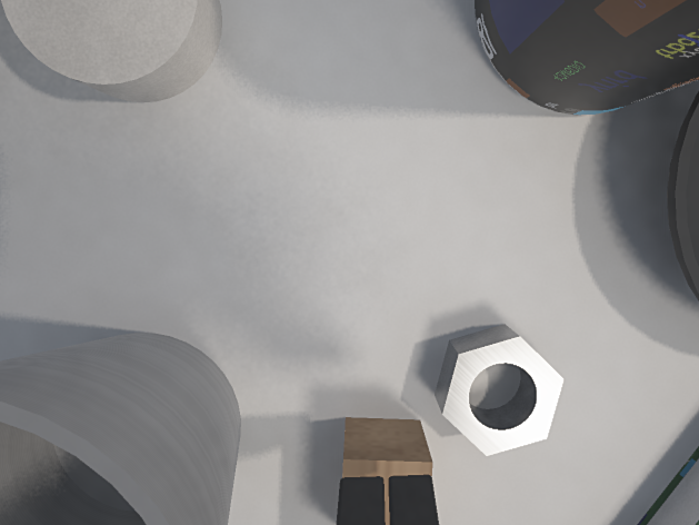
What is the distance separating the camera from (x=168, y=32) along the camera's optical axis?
0.465 feet

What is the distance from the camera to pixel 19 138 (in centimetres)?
17.0

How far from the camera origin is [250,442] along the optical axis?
180 millimetres

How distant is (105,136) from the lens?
0.170 meters

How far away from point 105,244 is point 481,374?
0.123m

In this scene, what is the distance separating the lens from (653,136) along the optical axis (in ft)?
0.550

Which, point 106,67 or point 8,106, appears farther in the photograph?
point 8,106

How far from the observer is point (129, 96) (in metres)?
0.159

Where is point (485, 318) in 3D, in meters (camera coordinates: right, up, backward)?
(0.043, -0.018, -0.174)

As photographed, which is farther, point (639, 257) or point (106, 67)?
point (639, 257)

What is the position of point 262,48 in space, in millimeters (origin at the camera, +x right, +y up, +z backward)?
(-25, 63, -167)

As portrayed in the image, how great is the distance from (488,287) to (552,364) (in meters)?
0.033

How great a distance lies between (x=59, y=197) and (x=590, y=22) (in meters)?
0.151

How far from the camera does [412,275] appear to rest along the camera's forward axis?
17.3 centimetres

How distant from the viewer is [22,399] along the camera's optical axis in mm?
89

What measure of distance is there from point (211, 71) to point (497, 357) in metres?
0.119

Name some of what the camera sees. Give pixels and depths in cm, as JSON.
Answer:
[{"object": "nut", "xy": [515, 414], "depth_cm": 16.8}, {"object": "cap", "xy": [121, 40], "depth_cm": 14.2}, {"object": "block", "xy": [385, 451], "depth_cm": 15.5}, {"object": "cup", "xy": [93, 412], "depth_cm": 9.7}]
